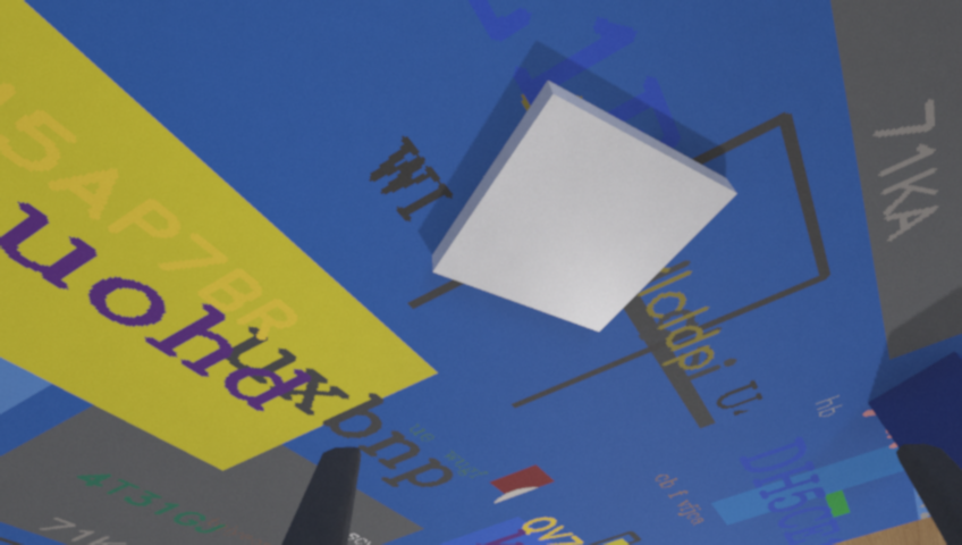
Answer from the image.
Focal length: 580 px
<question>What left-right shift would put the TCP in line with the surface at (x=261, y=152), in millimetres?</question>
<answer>83 millimetres left.</answer>
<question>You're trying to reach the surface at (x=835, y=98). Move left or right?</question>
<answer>Right.</answer>
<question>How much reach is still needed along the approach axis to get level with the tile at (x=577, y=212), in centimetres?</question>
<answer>Around 6.5 centimetres.</answer>
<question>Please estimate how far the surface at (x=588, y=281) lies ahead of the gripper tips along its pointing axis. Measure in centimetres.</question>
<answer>Around 6.7 centimetres.</answer>
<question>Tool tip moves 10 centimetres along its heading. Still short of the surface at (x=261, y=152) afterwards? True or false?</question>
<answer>False.</answer>
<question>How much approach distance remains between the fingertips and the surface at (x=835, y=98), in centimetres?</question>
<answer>Around 7.7 centimetres.</answer>
